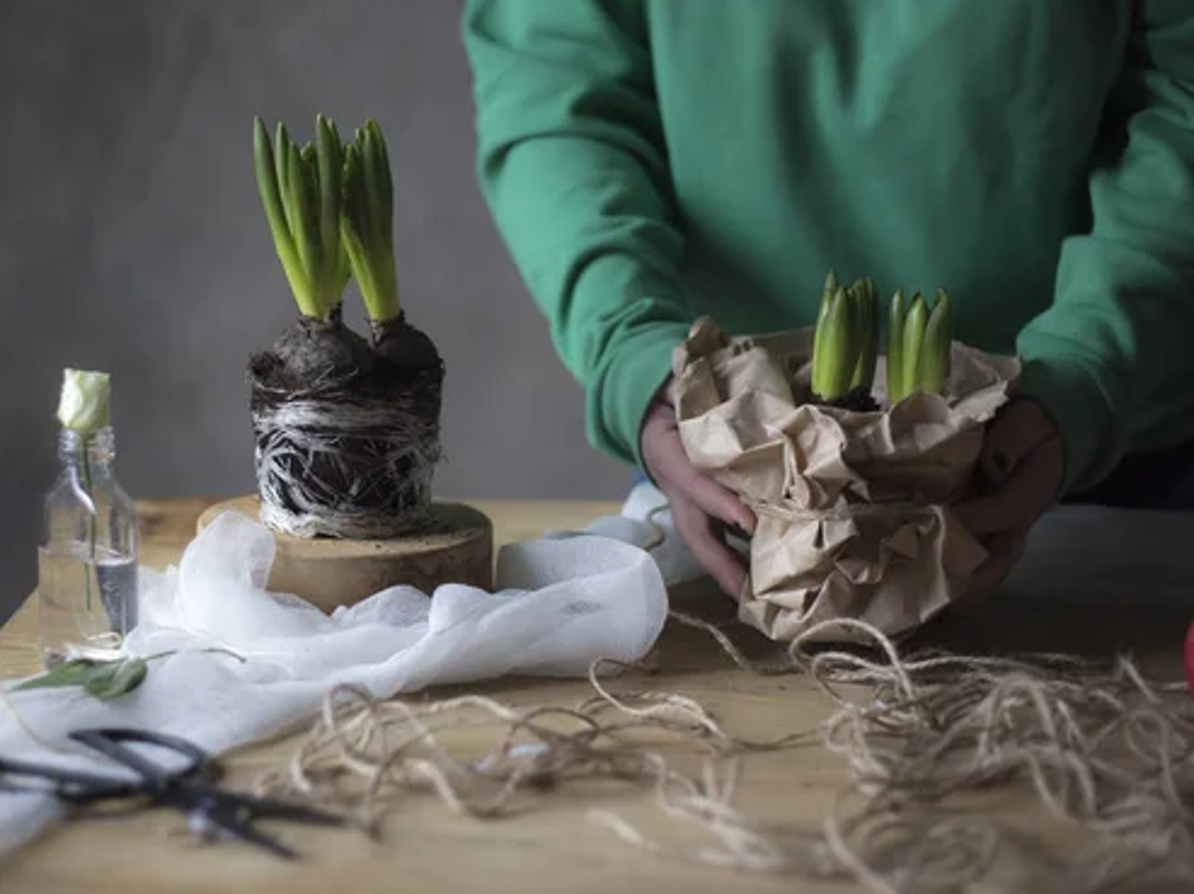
Grasp planning: width of the glass bottle at column 88, row 556?
A: 0.05 meters
B: 0.03 meters
Answer: A
how long the glass bottle at column 88, row 556 in real life
A: 0.46 meters
B: 0.11 meters
C: 0.23 meters
D: 0.06 meters
Answer: B
How long is the green sprout at column 371, row 224 at its longest point?
A: 0.77 meters
B: 0.20 meters
C: 0.10 meters
D: 0.40 meters
Answer: C
The wooden slice stand at column 376, row 558 — real length?
A: 0.06 meters
B: 0.23 meters
C: 0.15 meters
D: 0.10 meters
Answer: C
What is the distance between the camera and the glass bottle at column 88, row 556?
A: 1.84 meters
B: 0.42 meters
C: 1.13 meters
D: 0.69 meters
Answer: C
